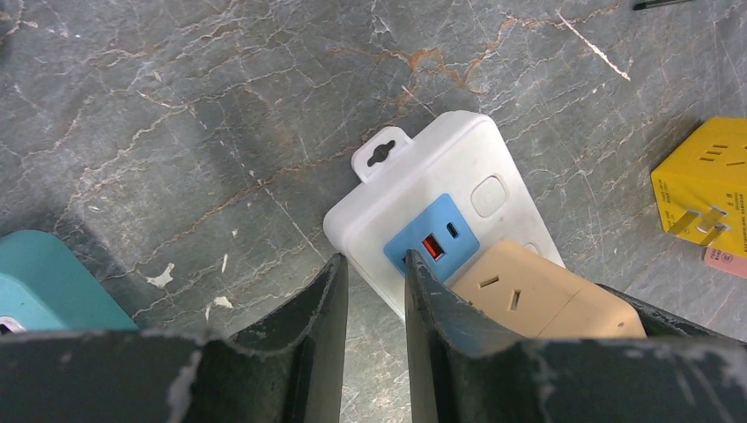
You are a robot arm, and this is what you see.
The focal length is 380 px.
the tan plug at (540, 300) lateral side: right
the teal power strip at (55, 299) lateral side: left
